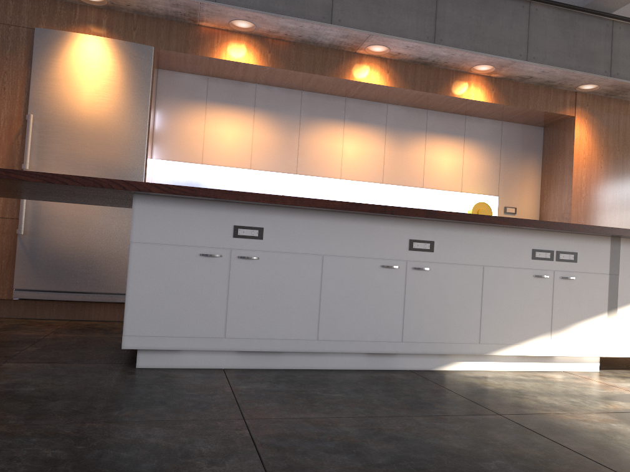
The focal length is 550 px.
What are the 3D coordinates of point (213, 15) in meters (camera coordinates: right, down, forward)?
(-0.88, -1.92, 4.88)

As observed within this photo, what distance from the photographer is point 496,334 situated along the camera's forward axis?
3.39 m

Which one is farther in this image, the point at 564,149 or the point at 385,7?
the point at 564,149

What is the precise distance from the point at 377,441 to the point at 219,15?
4.11 meters

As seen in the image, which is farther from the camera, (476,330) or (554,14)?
(554,14)

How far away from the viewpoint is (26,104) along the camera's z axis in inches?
187

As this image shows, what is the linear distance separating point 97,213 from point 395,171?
310 centimetres

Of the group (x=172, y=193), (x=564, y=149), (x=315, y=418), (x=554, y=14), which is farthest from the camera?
(x=564, y=149)

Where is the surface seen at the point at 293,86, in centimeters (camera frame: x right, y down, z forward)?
(-22, -155, 577)

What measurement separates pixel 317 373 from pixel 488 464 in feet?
4.70

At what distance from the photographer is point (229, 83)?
5710 mm

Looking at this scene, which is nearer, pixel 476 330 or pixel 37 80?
pixel 476 330

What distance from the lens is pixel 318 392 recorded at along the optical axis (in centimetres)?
259

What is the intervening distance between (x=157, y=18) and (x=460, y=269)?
357 cm

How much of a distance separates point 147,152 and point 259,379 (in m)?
2.88

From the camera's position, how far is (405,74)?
560cm

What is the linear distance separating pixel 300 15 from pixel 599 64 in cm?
313

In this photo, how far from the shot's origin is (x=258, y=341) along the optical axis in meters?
3.03

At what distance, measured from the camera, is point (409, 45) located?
5198mm

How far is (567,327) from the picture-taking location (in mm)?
3514

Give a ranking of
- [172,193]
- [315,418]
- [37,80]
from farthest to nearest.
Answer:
1. [37,80]
2. [172,193]
3. [315,418]

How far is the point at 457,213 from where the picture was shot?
3.22 meters

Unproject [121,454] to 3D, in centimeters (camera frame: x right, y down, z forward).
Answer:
(-58, 65, 166)
